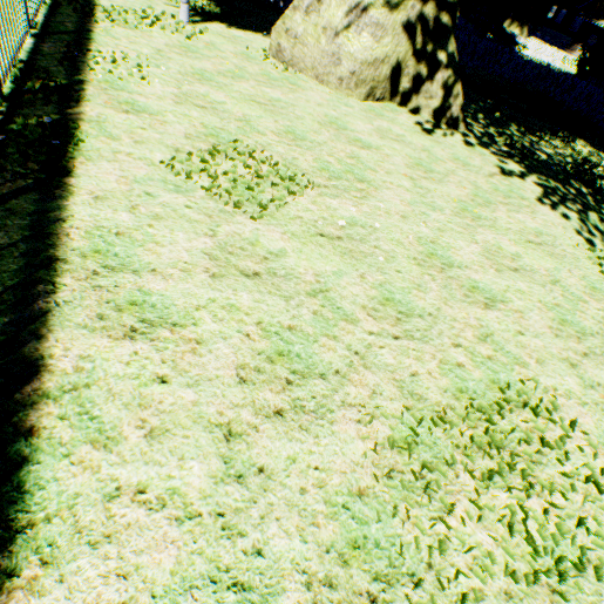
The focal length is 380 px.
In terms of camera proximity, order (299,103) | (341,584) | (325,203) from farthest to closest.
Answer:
(299,103)
(325,203)
(341,584)

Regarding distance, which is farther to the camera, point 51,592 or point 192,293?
point 192,293

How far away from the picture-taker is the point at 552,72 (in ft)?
62.5

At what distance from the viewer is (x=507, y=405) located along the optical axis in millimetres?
3599

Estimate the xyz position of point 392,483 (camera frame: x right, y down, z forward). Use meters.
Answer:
(0.66, 1.31, 2.74)

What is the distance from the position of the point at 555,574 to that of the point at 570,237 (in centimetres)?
624

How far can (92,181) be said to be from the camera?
4210 mm

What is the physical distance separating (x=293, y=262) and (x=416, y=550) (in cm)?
282

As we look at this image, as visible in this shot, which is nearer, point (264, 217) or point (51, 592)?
point (51, 592)

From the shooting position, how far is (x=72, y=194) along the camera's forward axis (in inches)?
157

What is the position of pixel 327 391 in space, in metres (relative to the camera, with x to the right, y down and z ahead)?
(0.22, 0.74, 3.18)

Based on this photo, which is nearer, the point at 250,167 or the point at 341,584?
the point at 341,584

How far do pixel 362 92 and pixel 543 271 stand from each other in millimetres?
6043

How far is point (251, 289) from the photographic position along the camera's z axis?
12.3 ft

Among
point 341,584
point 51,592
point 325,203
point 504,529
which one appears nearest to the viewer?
point 51,592

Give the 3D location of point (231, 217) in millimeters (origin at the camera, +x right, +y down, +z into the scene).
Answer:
(-822, -1005, 4442)

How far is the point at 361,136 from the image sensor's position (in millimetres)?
7421

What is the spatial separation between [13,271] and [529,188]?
31.0ft

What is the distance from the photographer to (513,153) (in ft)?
32.9

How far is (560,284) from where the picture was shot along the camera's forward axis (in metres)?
5.52

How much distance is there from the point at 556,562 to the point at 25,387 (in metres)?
3.87

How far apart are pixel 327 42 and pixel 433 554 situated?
980cm

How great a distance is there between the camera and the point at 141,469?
2448 mm
